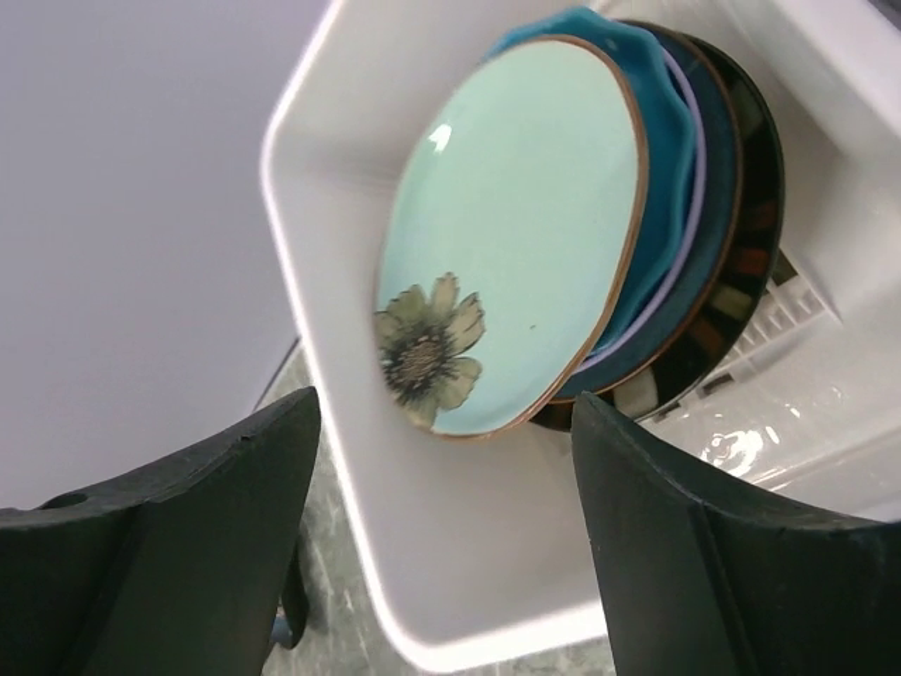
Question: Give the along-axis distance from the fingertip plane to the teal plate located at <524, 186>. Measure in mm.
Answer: 147 mm

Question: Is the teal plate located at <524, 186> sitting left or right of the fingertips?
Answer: right

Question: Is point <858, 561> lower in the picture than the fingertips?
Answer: yes

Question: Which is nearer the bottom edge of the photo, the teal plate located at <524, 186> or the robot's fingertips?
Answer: the robot's fingertips

